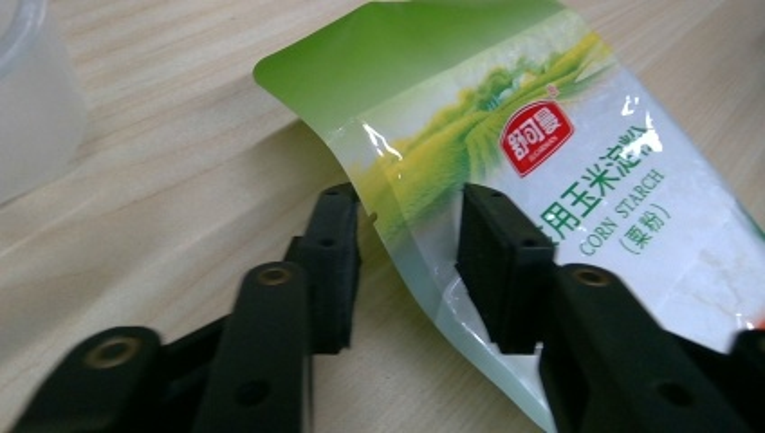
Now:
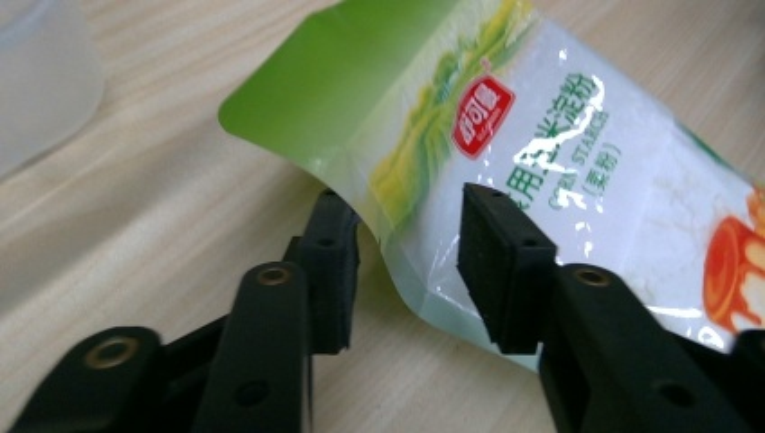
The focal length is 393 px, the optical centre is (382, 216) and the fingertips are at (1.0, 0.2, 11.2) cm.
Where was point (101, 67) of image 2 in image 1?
[85, 96]
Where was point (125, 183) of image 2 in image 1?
[102, 241]
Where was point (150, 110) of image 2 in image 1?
[140, 152]
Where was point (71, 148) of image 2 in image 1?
[38, 195]
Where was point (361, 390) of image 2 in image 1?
out of view
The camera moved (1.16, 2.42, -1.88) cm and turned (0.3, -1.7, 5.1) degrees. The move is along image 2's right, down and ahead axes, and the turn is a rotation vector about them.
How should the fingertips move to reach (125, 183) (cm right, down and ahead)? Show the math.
In image 1: (102, 241)
Lens distortion: small
With the camera's turn undone = (102, 241) rotated by (-0.3, 1.7, -5.1) degrees = (122, 266)
Parallax in y = 266 - 183 = 83 px
Pixels from centre = 266 - 216 = 50 px
Depth = (focal length × move down - pixels from centre × move ahead) / parallax = (393 × 2.42 - 50 × (-1.88)) / 83 = (951.06 - (-94)) / 83 = 1045.06 / 83 = 12.6 cm
Right of the camera = (x - centre x) × depth / focal length = (125 - 382) × 12.6 / 393 = -8.2 cm
Down from the camera = (y - centre y) × depth / focal length = (183 - 216) × 12.6 / 393 = -1.1 cm
Offset = (right, down, depth) - fingertips = (-8.2, -1.1, 12.6) - (1.0, 0.2, 11.2) = (-9.2, -1.3, 1.4) cm
Between the fingers? no
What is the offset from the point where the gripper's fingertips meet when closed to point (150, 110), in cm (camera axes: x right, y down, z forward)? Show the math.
In image 1: (140, 152)
Lens distortion: small
With the camera's turn undone = (140, 152) rotated by (-0.3, 1.7, -5.1) degrees = (151, 176)
Parallax in y = 176 - 110 = 66 px
Pixels from centre = 176 - 216 = -40 px
Depth = (focal length × move down - pixels from centre × move ahead) / parallax = (393 × 2.42 - (-40) × (-1.88)) / 66 = (951.06 - 75.2) / 66 = 875.86 / 66 = 13.3 cm
Right of the camera = (x - centre x) × depth / focal length = (150 - 382) × 13.3 / 393 = -7.9 cm
Down from the camera = (y - centre y) × depth / focal length = (110 - 216) × 13.3 / 393 = -3.6 cm
Offset = (right, down, depth) - fingertips = (-7.9, -3.6, 13.3) - (1.0, 0.2, 11.2) = (-8.9, -3.8, 2.1) cm
Between the fingers? no
